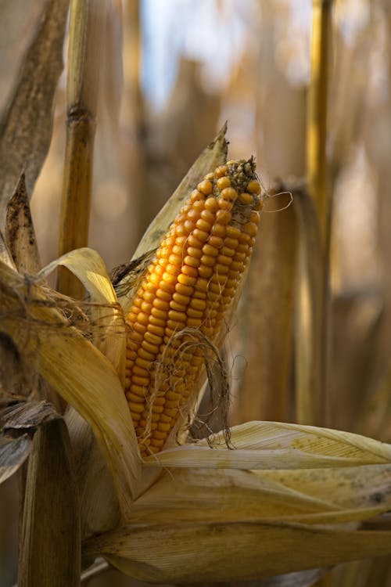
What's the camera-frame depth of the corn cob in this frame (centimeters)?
50.1 cm
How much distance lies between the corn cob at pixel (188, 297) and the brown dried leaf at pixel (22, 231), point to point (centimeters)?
10.4 cm
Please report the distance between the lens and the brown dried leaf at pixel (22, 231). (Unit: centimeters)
52.5 cm
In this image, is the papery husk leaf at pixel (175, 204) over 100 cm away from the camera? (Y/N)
N
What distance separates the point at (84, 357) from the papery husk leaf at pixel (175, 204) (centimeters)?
13.1 cm
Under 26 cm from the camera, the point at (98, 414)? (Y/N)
N
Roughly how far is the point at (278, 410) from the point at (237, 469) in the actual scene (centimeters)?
23.2 cm
